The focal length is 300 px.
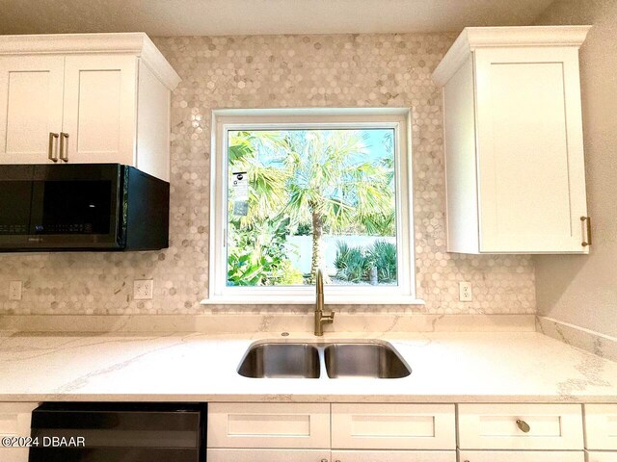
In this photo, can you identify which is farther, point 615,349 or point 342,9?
point 342,9

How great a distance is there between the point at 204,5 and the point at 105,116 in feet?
2.45

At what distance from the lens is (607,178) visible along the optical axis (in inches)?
49.8

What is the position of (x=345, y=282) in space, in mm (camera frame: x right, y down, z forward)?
(221, 308, 1818)

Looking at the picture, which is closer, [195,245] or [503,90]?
[503,90]

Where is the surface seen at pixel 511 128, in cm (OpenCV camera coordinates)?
(88, -45, 132)

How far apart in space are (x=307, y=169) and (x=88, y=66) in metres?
1.16

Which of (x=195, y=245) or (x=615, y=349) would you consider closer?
(x=615, y=349)

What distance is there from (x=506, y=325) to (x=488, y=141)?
3.21ft

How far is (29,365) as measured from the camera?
1.21 meters

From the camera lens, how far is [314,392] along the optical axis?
99cm

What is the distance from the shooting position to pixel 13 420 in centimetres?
100

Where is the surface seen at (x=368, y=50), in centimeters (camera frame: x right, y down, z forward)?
(34, -102, 172)

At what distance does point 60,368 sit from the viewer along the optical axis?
1.18 meters

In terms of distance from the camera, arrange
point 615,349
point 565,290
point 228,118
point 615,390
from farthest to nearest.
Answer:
point 228,118 → point 565,290 → point 615,349 → point 615,390

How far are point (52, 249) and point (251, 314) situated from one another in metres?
0.94

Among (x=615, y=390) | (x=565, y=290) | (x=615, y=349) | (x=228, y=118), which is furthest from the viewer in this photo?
(x=228, y=118)

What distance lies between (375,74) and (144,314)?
1.85 metres

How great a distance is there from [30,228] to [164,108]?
2.81 ft

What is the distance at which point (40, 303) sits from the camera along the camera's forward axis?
1654 mm

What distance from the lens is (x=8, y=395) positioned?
985 millimetres

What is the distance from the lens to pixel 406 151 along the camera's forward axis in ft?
5.91

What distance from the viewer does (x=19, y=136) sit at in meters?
1.37
